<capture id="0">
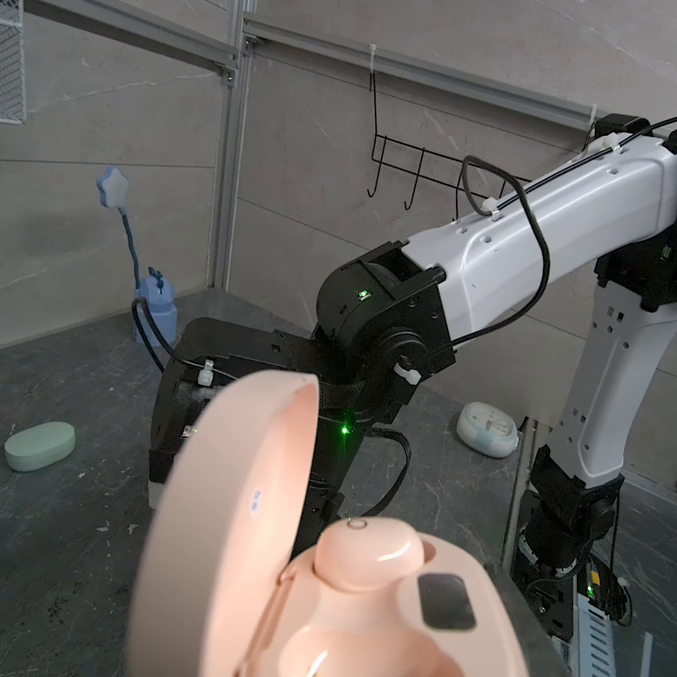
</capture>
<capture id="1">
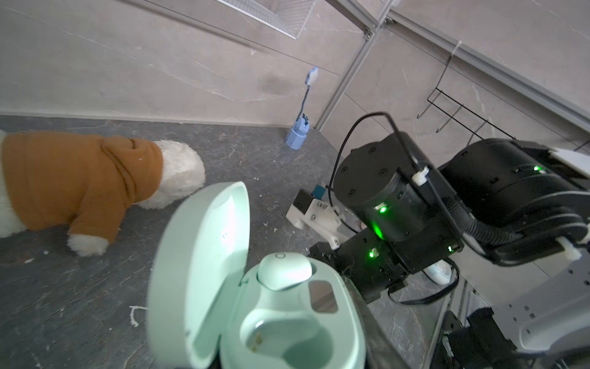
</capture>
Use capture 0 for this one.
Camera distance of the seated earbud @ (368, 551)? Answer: 0.079 metres
